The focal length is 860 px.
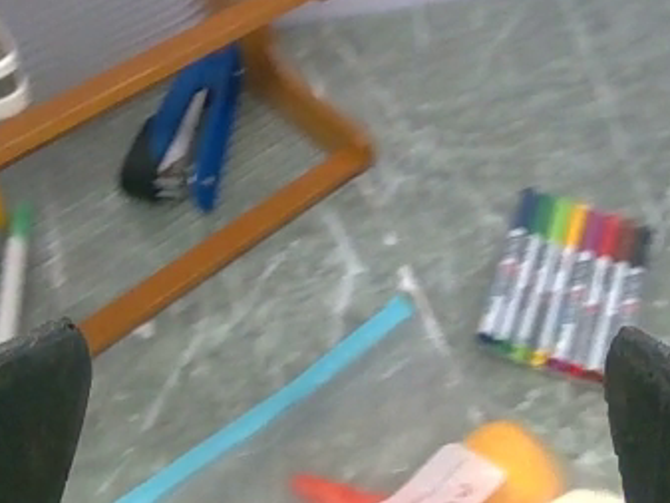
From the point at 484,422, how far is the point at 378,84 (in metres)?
0.308

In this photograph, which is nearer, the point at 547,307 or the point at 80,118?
the point at 80,118

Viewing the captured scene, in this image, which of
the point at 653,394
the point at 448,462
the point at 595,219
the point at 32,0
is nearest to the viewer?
the point at 653,394

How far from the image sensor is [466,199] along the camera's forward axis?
638 mm

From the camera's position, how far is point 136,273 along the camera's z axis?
0.579 metres

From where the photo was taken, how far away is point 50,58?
1.578 feet

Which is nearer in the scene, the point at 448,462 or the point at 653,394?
the point at 653,394

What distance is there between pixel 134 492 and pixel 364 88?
37.0cm

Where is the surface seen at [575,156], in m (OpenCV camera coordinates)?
(0.192, -0.076, 0.671)

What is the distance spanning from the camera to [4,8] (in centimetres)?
50.7

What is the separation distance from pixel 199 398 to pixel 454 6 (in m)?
0.443

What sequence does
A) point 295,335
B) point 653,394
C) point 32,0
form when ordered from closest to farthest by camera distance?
point 653,394, point 32,0, point 295,335

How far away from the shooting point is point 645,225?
614 millimetres

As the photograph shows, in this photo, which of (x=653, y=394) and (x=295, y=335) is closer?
(x=653, y=394)

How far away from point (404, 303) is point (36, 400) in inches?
18.20

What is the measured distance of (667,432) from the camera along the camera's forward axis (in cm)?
11.4

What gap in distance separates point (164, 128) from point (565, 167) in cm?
30.6

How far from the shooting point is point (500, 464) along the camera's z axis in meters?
0.453

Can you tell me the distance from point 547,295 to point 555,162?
0.140 metres

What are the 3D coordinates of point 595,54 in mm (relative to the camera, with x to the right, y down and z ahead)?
(232, -175, 748)

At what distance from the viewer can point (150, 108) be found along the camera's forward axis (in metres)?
0.650

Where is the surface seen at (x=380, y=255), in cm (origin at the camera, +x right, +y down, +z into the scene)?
(3.3, 0.3, 60.2)

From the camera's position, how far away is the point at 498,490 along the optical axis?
1.447ft
